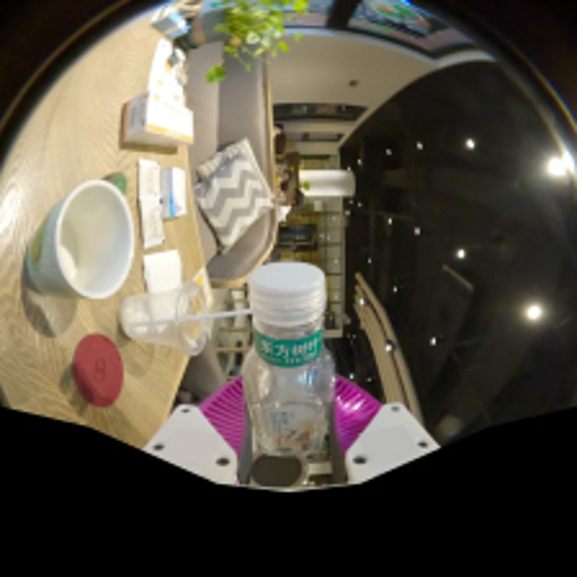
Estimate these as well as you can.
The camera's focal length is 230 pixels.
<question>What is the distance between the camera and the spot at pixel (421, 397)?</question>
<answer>Approx. 2.97 m</answer>
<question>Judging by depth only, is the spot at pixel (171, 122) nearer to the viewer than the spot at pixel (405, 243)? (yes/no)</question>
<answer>Yes</answer>
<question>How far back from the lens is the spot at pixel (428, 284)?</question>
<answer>Approx. 3.07 m</answer>
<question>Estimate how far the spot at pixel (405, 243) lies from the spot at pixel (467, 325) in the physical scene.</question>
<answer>Approx. 1.98 m</answer>
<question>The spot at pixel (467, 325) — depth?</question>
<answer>Approx. 2.18 m</answer>
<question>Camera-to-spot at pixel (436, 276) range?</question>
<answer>Approx. 2.87 m</answer>
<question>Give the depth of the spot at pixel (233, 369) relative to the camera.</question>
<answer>Approx. 2.89 m</answer>
